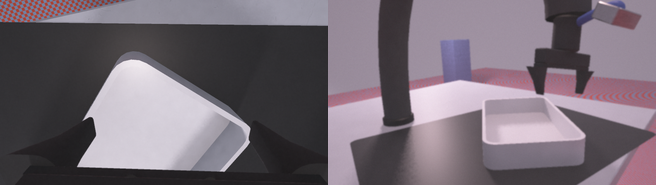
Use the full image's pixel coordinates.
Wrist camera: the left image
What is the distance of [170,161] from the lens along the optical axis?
1.027 ft

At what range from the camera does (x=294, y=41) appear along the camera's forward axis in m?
0.27

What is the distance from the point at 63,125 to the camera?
10.67 inches

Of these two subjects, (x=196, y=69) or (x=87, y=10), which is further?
(x=196, y=69)

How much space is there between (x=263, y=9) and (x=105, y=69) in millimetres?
216

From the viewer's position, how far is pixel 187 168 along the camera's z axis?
1.058ft

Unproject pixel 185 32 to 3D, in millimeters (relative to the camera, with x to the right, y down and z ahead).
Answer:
(27, -77, 244)

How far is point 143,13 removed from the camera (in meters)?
0.23

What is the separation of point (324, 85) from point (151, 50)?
10.69 inches

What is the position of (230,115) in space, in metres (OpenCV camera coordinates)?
(0.082, 0.028, 0.236)

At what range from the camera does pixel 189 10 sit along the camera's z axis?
236mm

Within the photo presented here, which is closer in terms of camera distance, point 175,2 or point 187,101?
point 175,2

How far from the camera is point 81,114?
26.8 cm

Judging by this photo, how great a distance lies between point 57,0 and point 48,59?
0.70 metres

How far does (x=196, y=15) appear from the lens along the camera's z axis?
0.24 meters

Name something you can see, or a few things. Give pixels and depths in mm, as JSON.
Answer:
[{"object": "bin", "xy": [160, 122], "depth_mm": 284}]

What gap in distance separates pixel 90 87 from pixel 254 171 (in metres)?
0.32

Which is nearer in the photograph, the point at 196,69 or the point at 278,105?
the point at 196,69
